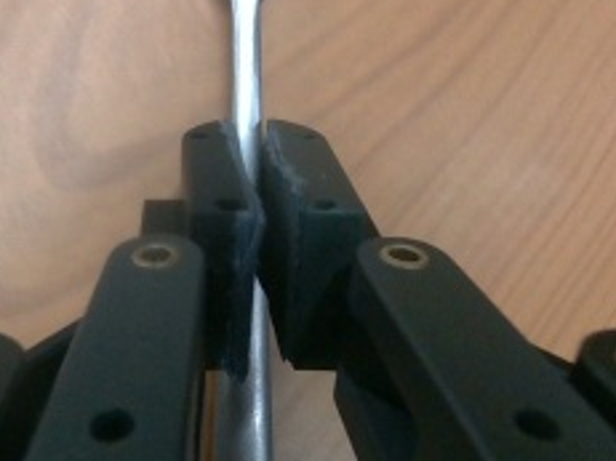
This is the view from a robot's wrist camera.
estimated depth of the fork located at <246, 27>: 4.3 in
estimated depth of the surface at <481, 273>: 5.1 in
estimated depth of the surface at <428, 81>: 4.9 in
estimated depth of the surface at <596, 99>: 5.5 in
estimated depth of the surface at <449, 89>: 5.0 in
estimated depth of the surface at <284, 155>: 3.7 in
